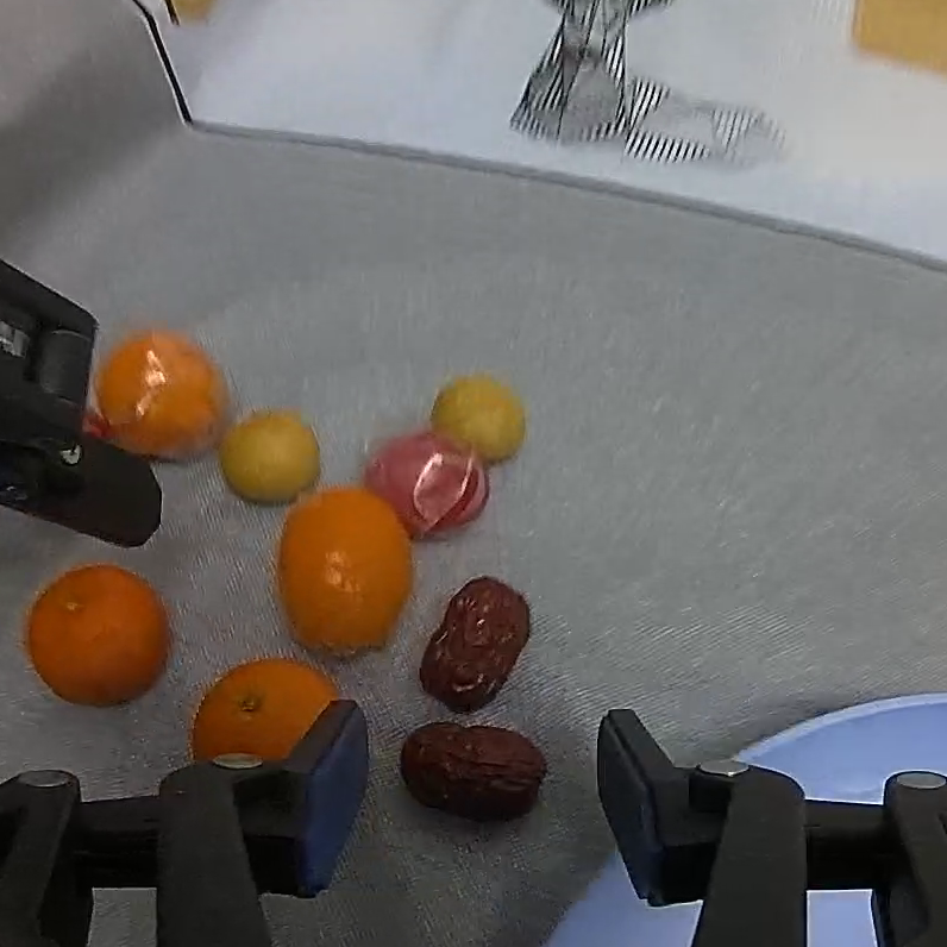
> How long is the wrinkled red date at pixel [481, 635] in reality (cm)? A rough figure will do. Number only.
3
> Compared to 5 cm, is the oval orange fruit at pixel [343, 576] wider? Reply YES or NO.
NO
> Hey, how wide's the wrinkled red date at pixel [481, 635] (cm)? A rough figure will do. Number only.
2
> Depth comparison between the wrinkled red date at pixel [481, 635] and the grey cloth at pixel [811, 475]: which is farther?
grey cloth
